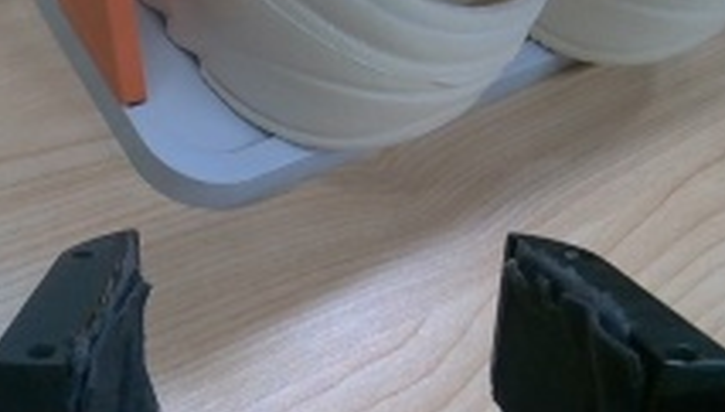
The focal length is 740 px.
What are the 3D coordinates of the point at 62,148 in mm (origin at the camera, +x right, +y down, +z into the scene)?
(-77, -15, 184)

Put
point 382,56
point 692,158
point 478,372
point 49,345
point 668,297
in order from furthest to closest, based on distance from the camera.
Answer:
point 692,158, point 668,297, point 478,372, point 382,56, point 49,345

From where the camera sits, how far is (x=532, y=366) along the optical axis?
97 mm

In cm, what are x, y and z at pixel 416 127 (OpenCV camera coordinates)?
(1.3, -2.0, 19.6)

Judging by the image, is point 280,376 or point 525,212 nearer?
point 280,376

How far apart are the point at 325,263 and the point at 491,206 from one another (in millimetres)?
62

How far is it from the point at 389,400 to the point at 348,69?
81 millimetres

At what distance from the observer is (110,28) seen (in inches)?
6.85

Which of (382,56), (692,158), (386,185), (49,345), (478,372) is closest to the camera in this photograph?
(49,345)

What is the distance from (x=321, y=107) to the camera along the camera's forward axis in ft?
0.609

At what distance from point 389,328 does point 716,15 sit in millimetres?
142

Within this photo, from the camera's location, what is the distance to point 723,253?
0.869ft

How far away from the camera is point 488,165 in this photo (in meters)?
0.242

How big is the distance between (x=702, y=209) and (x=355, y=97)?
15.0 cm

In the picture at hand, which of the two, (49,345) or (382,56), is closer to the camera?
(49,345)

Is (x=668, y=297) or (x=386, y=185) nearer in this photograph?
(x=386, y=185)

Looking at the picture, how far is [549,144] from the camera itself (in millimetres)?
258

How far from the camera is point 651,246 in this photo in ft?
0.829

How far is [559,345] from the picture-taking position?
0.090 m

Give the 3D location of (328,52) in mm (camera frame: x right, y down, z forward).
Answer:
(-9, -35, 174)

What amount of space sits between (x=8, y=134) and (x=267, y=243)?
72 millimetres

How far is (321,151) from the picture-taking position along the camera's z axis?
0.201 meters

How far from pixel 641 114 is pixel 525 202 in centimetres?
7.3
